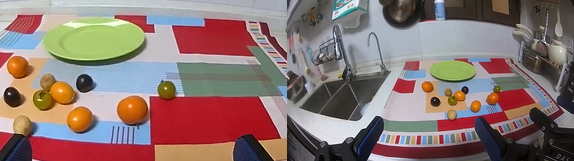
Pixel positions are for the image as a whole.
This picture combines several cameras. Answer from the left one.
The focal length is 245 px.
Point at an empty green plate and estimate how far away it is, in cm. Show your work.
Location: (94, 40)
Edge pixels: (42, 39), (145, 39)
Size in pixels = 145 - 42 = 103 px
True size: about 22.0 cm
Distance = focal length * true size / size in pixels = 245 * 22.0 / 103 = 52.3 cm
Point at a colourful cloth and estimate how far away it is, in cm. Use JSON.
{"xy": [213, 119], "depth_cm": 32.8}
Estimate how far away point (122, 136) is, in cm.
30.0
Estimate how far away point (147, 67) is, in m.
0.449
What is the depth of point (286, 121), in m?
0.315
